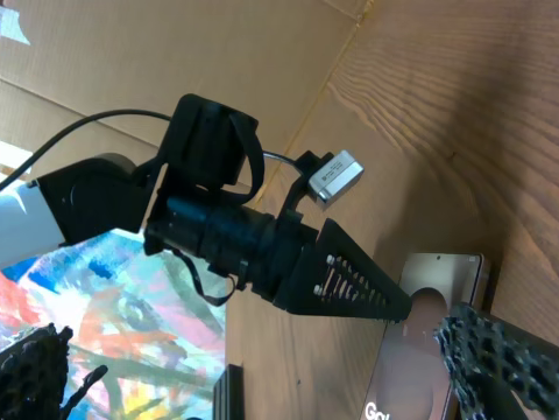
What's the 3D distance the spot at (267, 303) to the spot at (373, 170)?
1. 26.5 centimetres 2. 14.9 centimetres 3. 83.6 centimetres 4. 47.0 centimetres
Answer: 1
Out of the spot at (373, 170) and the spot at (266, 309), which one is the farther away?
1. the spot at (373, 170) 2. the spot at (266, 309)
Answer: 2
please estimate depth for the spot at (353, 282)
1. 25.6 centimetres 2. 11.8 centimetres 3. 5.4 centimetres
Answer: 1
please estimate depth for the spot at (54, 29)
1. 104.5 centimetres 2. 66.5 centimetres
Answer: 2
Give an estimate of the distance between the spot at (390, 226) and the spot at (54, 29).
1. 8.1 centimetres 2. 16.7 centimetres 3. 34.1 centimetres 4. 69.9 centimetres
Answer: 4
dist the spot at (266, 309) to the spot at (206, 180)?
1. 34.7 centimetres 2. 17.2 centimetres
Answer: 1
